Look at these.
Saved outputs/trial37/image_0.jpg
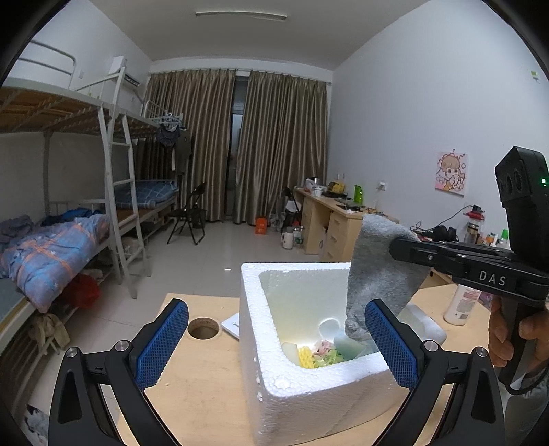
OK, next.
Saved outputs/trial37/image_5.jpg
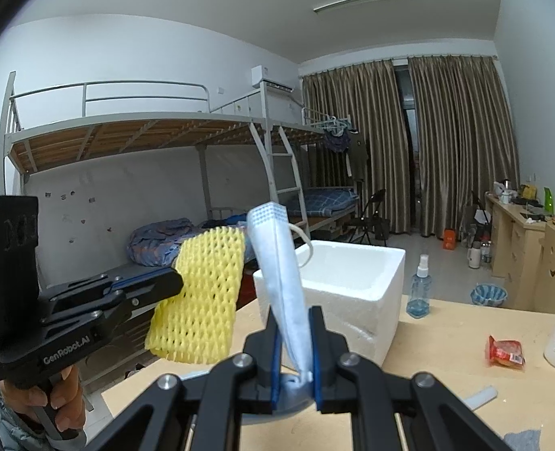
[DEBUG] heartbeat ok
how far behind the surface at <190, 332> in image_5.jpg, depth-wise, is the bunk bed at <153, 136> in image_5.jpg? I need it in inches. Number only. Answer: 60.4
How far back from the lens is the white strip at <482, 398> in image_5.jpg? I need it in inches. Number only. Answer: 7.0
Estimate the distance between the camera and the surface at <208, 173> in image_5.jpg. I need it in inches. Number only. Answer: 104.1
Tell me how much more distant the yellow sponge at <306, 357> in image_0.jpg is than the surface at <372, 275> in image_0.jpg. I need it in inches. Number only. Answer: 3.3
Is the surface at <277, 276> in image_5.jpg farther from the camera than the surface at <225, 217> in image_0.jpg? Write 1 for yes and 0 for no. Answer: 0
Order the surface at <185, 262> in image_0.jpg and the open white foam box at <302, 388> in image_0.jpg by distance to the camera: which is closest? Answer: open white foam box at <302, 388> in image_0.jpg
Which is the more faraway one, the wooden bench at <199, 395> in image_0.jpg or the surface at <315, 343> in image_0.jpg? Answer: surface at <315, 343> in image_0.jpg
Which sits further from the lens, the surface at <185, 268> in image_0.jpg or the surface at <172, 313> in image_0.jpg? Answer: surface at <185, 268> in image_0.jpg
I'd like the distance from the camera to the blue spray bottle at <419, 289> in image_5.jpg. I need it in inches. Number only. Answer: 16.1
